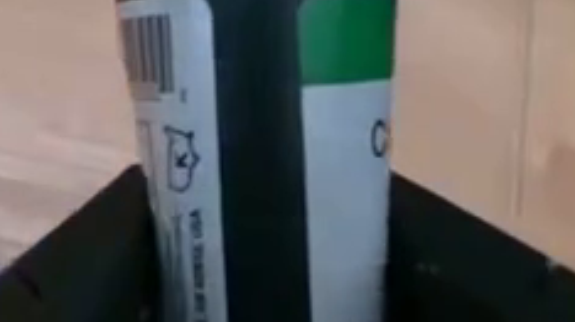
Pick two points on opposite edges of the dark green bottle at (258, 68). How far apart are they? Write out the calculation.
Physical size ≈ 2.8 cm
Endpoints: (125, 71), (391, 67)
Size in the image = sqrt((391 - 125)^2 + (71 - 67)^2) = 266 px
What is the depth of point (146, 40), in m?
0.082
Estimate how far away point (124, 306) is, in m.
0.074
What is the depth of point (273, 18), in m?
0.076
